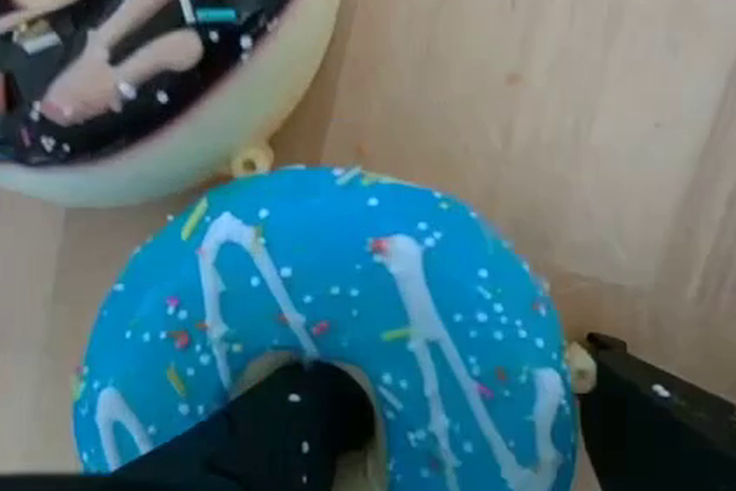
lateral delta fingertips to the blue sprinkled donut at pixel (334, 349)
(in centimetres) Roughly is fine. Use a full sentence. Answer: The arm's lateral step to align the jaws with the blue sprinkled donut at pixel (334, 349) is 2 centimetres left.
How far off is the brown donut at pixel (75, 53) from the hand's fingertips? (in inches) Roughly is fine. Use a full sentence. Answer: The brown donut at pixel (75, 53) sits 3 inches from the gripper's fingertips.
